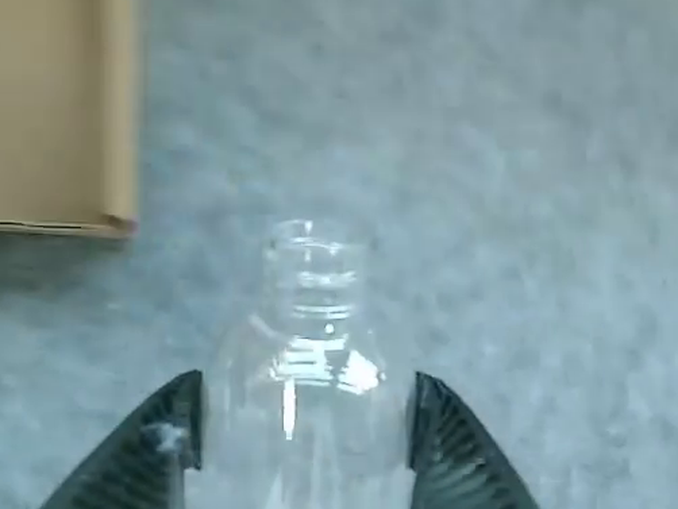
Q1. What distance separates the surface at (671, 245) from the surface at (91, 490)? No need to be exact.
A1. approximately 26 cm

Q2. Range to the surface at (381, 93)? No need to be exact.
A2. approximately 25 cm

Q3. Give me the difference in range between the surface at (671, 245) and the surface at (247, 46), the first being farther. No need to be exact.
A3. approximately 4 cm

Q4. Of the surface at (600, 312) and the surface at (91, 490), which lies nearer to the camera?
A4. the surface at (91, 490)

